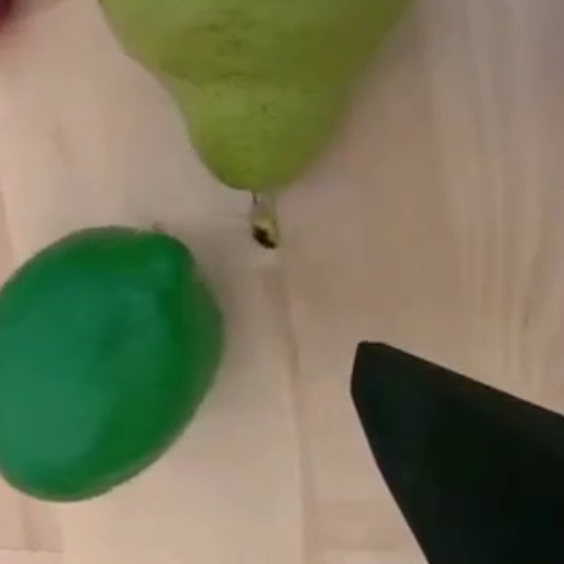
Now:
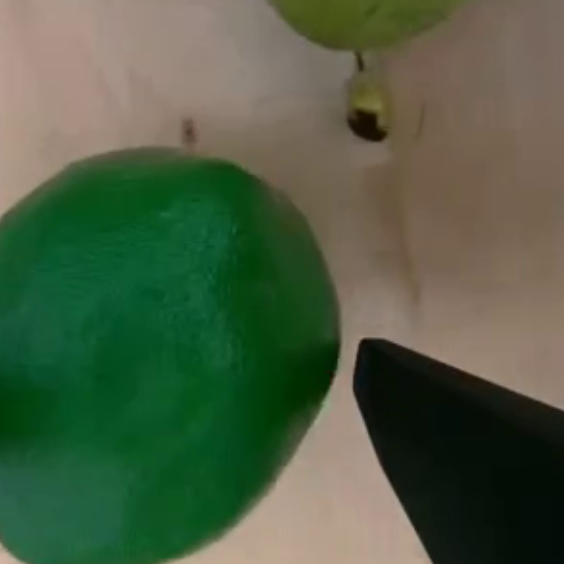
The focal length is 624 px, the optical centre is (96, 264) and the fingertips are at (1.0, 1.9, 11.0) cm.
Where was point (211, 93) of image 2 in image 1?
[170, 207]
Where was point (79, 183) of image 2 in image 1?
[78, 243]
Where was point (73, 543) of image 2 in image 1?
[47, 462]
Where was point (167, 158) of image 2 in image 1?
[136, 232]
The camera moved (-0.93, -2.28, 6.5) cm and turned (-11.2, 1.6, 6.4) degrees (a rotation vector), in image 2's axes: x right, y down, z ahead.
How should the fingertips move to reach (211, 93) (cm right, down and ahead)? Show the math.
In image 1: (170, 207)
Lens distortion: small
With the camera's turn undone = (170, 207) rotated by (11.2, -1.6, -6.4) degrees = (141, 73)
Shift in x = 141 - 211 = -70 px
Pixels from centre = 141 - 96 = 45 px
Depth = (focal length × move right - pixels from centre × move ahead) / shift = (624 × (-0.93) - 45 × 6.5) / (-70) = (-580.32 - 292.5) / (-70) = -872.82 / (-70) = 12.5 cm
Right of the camera = (x - centre x) × depth / focal length = (211 - 96) × 12.5 / 624 = 2.3 cm
Down from the camera = (y - centre y) × depth / focal length = (93 - 264) × 12.5 / 624 = -3.4 cm
From the fingertips = (right, down, depth) - fingertips = (2.3, -3.4, 12.5) - (1.0, 1.9, 11.0) = (1.3, -5.3, 1.5) cm
Between the fingers? no
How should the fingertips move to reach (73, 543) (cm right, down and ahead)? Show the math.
In image 1: (47, 462)
Lens distortion: small
With the camera's turn undone = (47, 462) rotated by (11.2, -1.6, -6.4) degrees = (47, 339)
Shift in y = 339 - 543 = -204 px
Pixels from centre = 339 - 264 = 75 px
Depth = (focal length × move down - pixels from centre × move ahead) / shift = (624 × (-2.28) - 75 × 6.5) / (-204) = (-1422.72 - 487.5) / (-204) = -1910.22 / (-204) = 9.4 cm
Right of the camera = (x - centre x) × depth / focal length = (73 - 96) × 9.4 / 624 = -0.3 cm
Down from the camera = (y - centre y) × depth / focal length = (543 - 264) × 9.4 / 624 = 4.2 cm
From the fingertips = (right, down, depth) - fingertips = (-0.3, 4.2, 9.4) - (1.0, 1.9, 11.0) = (-1.3, 2.3, -1.6) cm
Between the fingers? maybe
